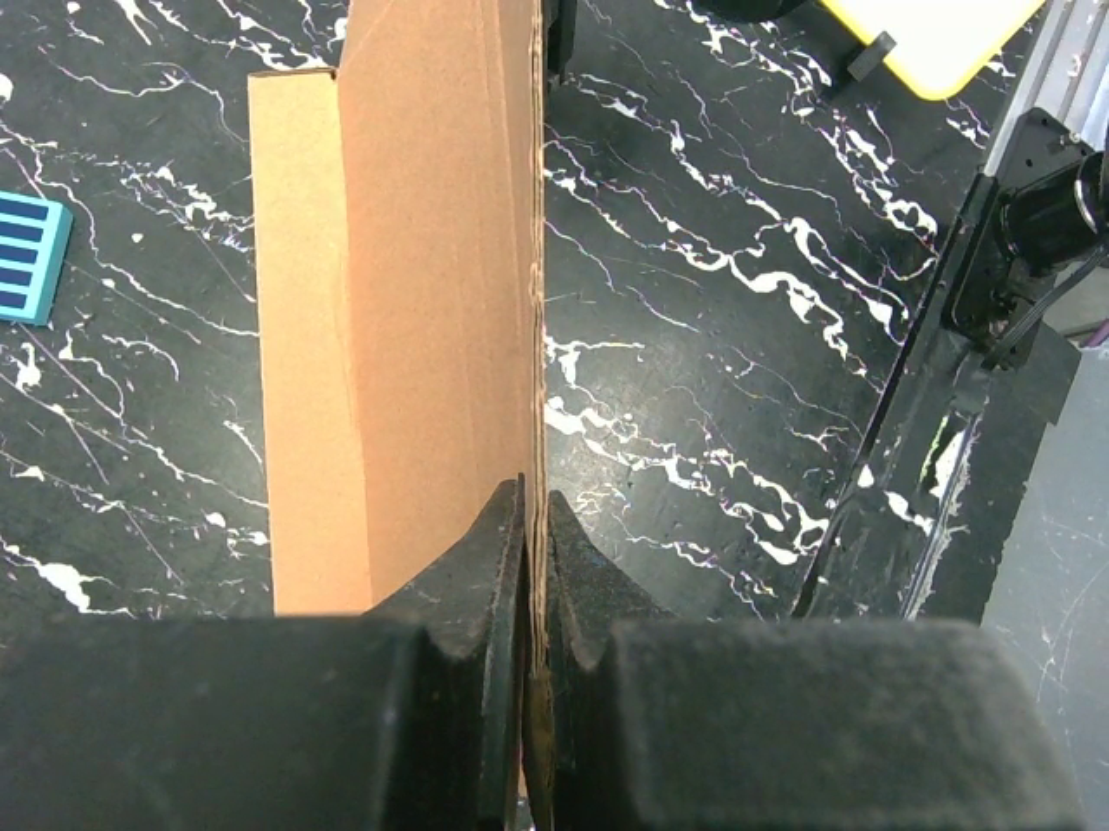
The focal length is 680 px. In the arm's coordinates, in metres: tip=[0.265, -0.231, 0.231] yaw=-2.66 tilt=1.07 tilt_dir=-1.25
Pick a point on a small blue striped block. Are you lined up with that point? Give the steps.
Small blue striped block: at (37, 225)
Spot straight below the gripper: (422, 523)
Gap right in the picture ≈ -0.185 m
Gap up in the picture ≈ 0.135 m
Picture right, in the arm's axes = (cos(yaw), sin(yaw)) = (cos(-2.66), sin(-2.66)) = (-0.886, -0.463)
Picture up, in the arm's axes = (-sin(yaw), cos(yaw)) = (0.463, -0.886)
Move = gap right × picture right + gap up × picture up = -0.185 × (-0.886, -0.463) + 0.135 × (0.463, -0.886) = (0.226, -0.034) m
Target = tip + move = (0.265, -0.231) + (0.226, -0.034) = (0.491, -0.265) m
Length of the move = √(0.226² + (-0.034)²) = 0.229 m
Lined up (within 0.02 m)? 0.229 ≥ 0.02, so no
